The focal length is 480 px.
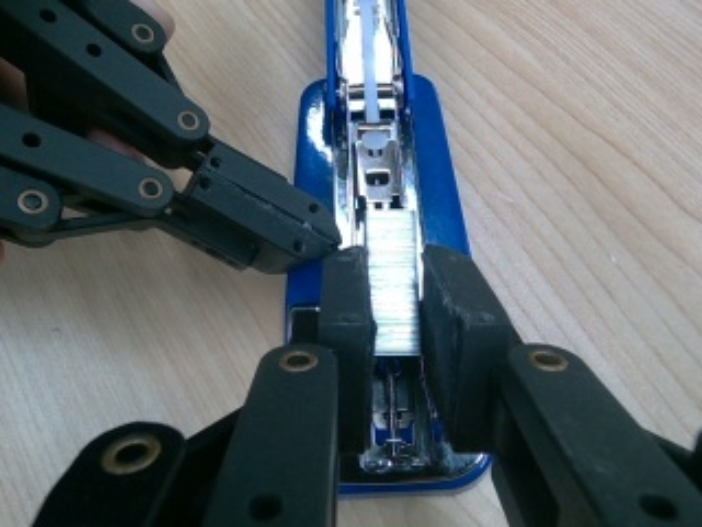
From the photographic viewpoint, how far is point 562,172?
0.536 feet

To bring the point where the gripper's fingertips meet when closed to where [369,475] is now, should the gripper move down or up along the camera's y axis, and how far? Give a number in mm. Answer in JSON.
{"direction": "down", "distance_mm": 45}

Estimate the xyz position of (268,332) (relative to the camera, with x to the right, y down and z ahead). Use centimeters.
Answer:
(-2.5, 2.1, 14.7)

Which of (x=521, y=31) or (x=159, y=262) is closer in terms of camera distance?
(x=159, y=262)

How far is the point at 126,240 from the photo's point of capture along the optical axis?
16.0 centimetres

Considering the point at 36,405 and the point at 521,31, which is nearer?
the point at 36,405

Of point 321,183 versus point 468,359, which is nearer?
point 468,359

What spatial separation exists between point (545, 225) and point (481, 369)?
0.317 ft

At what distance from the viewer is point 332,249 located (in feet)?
0.35

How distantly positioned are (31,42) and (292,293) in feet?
0.26

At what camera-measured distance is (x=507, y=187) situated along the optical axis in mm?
162

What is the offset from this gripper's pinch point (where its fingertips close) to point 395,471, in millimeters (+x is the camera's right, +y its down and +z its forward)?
(1, 44, 4)

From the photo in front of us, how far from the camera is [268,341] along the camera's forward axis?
0.479 feet

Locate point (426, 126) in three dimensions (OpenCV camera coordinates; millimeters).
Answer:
(25, -46, 158)

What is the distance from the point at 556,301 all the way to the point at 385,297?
0.246 feet

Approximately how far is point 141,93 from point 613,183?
147mm

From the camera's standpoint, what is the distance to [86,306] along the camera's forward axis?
152mm

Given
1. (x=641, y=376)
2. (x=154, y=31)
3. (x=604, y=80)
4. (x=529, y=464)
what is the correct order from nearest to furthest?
(x=529, y=464)
(x=154, y=31)
(x=641, y=376)
(x=604, y=80)

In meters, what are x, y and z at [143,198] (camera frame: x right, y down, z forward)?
(-0.044, -0.014, 0.102)

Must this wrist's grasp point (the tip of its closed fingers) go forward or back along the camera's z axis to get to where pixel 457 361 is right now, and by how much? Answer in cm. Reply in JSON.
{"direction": "back", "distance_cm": 3.7}

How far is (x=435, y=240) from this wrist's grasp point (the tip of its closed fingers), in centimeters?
3.7

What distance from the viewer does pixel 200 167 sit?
0.365 ft

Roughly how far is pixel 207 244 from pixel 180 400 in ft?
0.17

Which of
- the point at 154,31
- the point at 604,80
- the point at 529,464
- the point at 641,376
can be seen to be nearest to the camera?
the point at 529,464

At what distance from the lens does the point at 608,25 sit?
0.19 metres

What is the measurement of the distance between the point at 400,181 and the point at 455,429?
68 millimetres

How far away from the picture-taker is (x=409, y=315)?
9.7 centimetres
